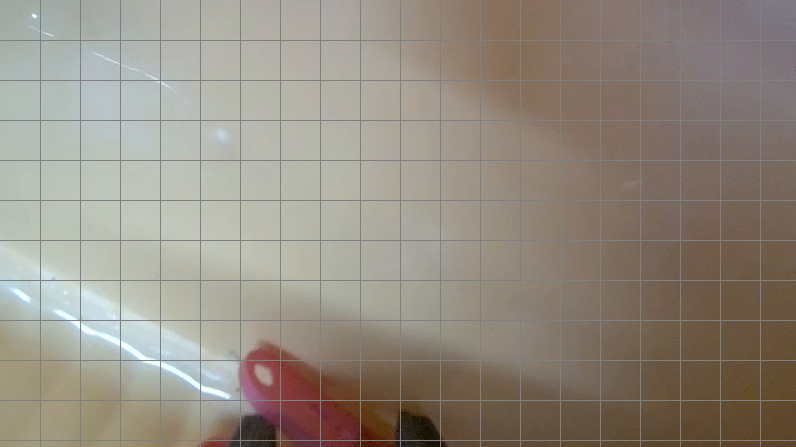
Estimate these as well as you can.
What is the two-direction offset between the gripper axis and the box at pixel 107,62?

Left: 3.9 cm and up: 7.0 cm

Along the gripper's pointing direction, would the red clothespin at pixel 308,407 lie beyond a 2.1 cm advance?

No

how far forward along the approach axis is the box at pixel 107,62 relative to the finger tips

About 1.5 cm

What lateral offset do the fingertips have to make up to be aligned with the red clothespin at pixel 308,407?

Left: 0.6 cm

